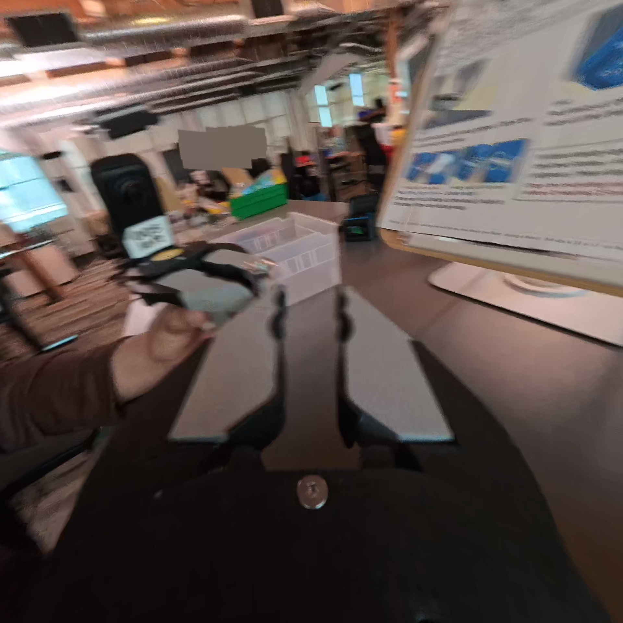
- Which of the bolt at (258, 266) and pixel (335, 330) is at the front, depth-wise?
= bolt at (258, 266)
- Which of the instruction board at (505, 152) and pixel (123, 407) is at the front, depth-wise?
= instruction board at (505, 152)
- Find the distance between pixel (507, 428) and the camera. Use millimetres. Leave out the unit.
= 192
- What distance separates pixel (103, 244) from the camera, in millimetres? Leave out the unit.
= 3828
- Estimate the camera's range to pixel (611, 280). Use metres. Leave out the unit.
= 0.17
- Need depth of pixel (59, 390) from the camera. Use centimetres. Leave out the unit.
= 29
